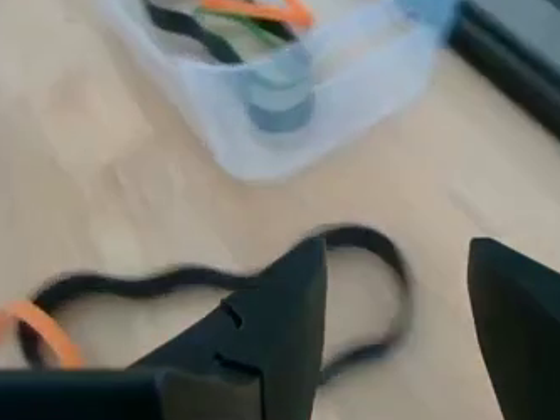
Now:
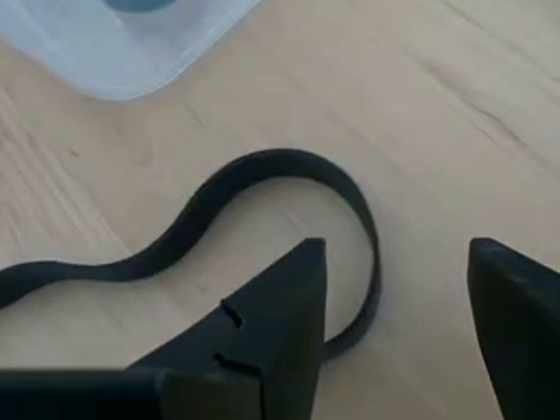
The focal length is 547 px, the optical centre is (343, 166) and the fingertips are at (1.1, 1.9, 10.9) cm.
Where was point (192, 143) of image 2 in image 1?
[294, 214]
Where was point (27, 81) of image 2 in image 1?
[192, 161]
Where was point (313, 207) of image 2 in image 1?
[367, 268]
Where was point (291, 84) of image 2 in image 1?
[362, 191]
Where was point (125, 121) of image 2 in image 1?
[252, 196]
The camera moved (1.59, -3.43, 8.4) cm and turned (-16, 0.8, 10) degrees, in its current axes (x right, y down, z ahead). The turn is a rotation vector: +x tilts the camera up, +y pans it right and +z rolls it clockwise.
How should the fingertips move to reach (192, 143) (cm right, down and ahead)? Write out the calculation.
Same point in image 1: (294, 214)
Lens distortion: small
Without the rotation = (294, 214) rotated by (16, -0.8, -10) degrees = (281, 69)
Parallax in x = 281 - 192 = 89 px
Pixels from centre = 281 - 343 = -62 px
Depth = (focal length × move right - pixels from centre × move ahead) / parallax = (547 × 1.59 - (-62) × 8.4) / 89 = (869.73 - (-520.8)) / 89 = 1390.53 / 89 = 15.6 cm
Right of the camera = (x - centre x) × depth / focal length = (192 - 343) × 15.6 / 547 = -4.3 cm
Down from the camera = (y - centre y) × depth / focal length = (143 - 166) × 15.6 / 547 = -0.7 cm
From the fingertips = (right, down, depth) - fingertips = (-4.3, -0.7, 15.6) - (1.1, 1.9, 10.9) = (-5.4, -2.6, 4.7) cm
Between the fingers? no
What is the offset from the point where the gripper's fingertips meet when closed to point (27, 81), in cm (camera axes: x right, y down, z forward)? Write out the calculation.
Same point in image 1: (192, 161)
Lens distortion: small
Without the rotation = (192, 161) rotated by (16, -0.8, -10) degrees = (166, 33)
Parallax in x = 166 - 27 = 139 px
Pixels from centre = 166 - 343 = -177 px
Depth = (focal length × move right - pixels from centre × move ahead) / parallax = (547 × 1.59 - (-177) × 8.4) / 139 = (869.73 - (-1486.8)) / 139 = 2356.53 / 139 = 17.0 cm
Right of the camera = (x - centre x) × depth / focal length = (27 - 343) × 17.0 / 547 = -9.8 cm
Down from the camera = (y - centre y) × depth / focal length = (81 - 166) × 17.0 / 547 = -2.6 cm
From the fingertips = (right, down, depth) - fingertips = (-9.8, -2.6, 17.0) - (1.1, 1.9, 10.9) = (-10.9, -4.5, 6.1) cm
Between the fingers? no
